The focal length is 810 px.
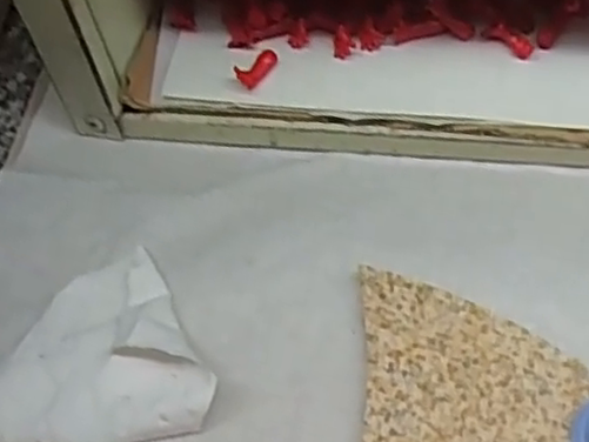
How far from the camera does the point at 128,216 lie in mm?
316

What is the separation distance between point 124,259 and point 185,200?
0.109ft

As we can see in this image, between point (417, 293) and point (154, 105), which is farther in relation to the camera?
point (154, 105)

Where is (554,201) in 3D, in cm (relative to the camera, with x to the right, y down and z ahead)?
(9.9, -0.7, 30.0)

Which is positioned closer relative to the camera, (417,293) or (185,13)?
(417,293)

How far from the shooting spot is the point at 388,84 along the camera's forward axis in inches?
12.79

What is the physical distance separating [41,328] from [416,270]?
0.433 ft

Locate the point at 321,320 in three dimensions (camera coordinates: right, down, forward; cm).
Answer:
(1.0, 3.5, 28.3)

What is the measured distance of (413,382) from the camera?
26.4 centimetres

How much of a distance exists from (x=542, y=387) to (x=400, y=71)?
5.51 inches

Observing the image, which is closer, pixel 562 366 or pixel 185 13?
pixel 562 366

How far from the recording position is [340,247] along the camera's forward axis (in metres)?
0.298

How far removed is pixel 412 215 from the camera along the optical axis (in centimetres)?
30.1

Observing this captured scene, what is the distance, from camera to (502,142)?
0.308 meters

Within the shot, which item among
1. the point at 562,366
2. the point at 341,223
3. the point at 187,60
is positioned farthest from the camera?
the point at 187,60

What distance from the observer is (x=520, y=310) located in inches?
10.95

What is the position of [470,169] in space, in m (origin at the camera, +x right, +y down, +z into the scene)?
(0.069, -0.020, 0.311)

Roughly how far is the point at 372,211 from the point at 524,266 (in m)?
0.061

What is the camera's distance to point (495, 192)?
304 mm

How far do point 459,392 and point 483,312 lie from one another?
0.031 meters

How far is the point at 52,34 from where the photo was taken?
29.2 centimetres

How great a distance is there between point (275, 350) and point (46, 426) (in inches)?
3.06

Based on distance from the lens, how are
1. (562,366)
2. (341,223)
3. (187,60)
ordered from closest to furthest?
(562,366) < (341,223) < (187,60)
